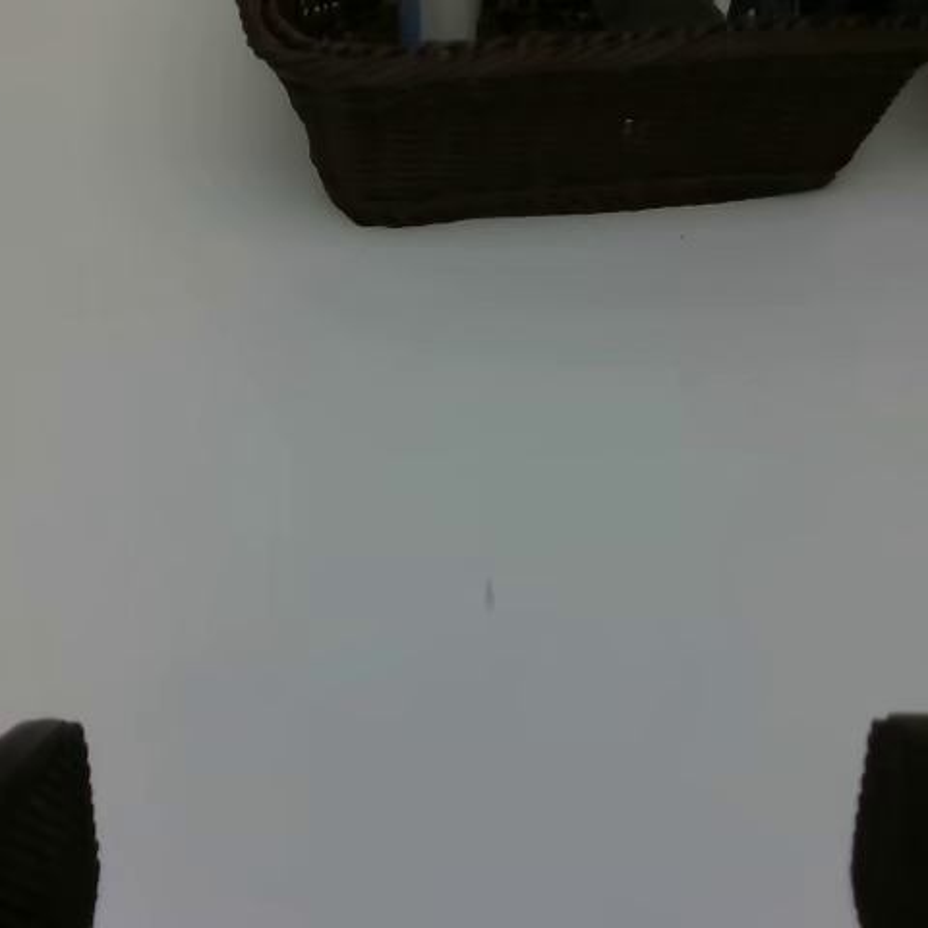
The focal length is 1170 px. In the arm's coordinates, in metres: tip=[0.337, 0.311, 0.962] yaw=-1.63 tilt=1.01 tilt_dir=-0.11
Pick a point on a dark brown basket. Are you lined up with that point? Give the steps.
Dark brown basket: at (563, 116)
Where the gripper would land if lowered straight down: below the image
Error right in the image ≈ 0.064 m
Error up in the image ≈ 0.349 m
Image right, in the arm's axes = (cos(yaw), sin(yaw)) = (cos(-1.63), sin(-1.63)) = (-0.059, -0.998)
Image up, in the arm's axes = (-sin(yaw), cos(yaw)) = (0.998, -0.059)
Move = error right × image right + error up × image up = 0.064 × (-0.059, -0.998) + 0.349 × (0.998, -0.059) = (0.345, -0.084) m
New position = tip + move = (0.337, 0.311) + (0.345, -0.084) = (0.682, 0.227) m
Length of the move = √(0.345² + (-0.084)²) = 0.355 m
Lined up (within 0.02 m)? 0.355 ≥ 0.02, so no
